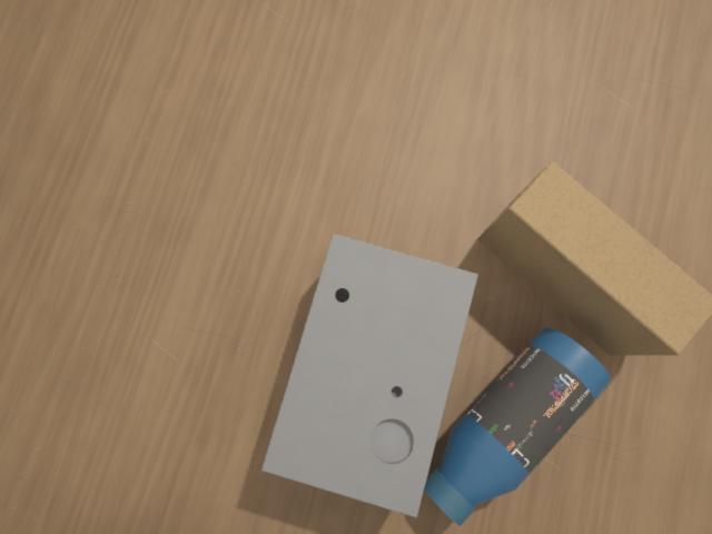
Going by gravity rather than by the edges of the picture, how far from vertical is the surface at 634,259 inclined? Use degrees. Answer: Roughly 90°
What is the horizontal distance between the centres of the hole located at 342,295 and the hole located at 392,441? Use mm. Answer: Roughly 79 millimetres
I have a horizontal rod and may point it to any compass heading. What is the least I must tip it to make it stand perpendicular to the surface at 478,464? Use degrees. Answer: Roughly 62°
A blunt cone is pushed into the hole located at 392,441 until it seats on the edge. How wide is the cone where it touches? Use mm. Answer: Roughly 22 millimetres
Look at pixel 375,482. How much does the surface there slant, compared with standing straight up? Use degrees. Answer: Roughly 90°
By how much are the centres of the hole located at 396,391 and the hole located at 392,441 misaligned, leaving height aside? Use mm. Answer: Roughly 25 millimetres
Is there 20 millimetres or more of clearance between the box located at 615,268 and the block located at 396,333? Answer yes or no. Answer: Yes
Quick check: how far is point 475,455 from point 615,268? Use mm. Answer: Roughly 124 millimetres
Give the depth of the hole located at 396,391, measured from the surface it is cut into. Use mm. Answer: Roughly 7 millimetres
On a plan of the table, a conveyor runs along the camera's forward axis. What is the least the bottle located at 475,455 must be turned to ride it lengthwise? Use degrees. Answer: Roughly 45°
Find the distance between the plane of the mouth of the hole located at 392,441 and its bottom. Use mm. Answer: Roughly 5 millimetres
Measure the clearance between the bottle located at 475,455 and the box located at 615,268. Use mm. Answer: Roughly 21 millimetres
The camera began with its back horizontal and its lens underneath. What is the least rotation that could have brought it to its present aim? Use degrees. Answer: Roughly 9°
